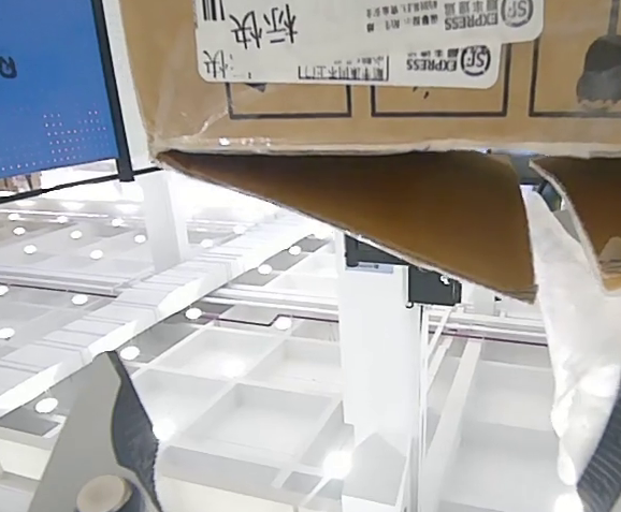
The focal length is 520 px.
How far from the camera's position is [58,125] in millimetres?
2294

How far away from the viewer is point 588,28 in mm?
106

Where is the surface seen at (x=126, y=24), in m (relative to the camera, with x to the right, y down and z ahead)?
(-0.046, -0.057, 0.142)

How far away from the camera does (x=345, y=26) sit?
123 mm

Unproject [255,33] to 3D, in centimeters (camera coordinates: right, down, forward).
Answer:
(-1.3, -5.2, 13.1)

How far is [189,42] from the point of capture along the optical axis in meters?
0.137

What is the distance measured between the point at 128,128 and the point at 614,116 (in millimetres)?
2663

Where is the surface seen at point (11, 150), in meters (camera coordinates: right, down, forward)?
(-1.119, -0.381, 2.165)

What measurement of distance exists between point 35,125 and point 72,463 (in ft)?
7.929

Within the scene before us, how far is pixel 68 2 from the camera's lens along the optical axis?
2222 mm

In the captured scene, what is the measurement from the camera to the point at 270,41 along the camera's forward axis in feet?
0.428

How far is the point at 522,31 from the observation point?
0.111 m

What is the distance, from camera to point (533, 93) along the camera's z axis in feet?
0.374

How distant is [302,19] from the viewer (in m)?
0.126
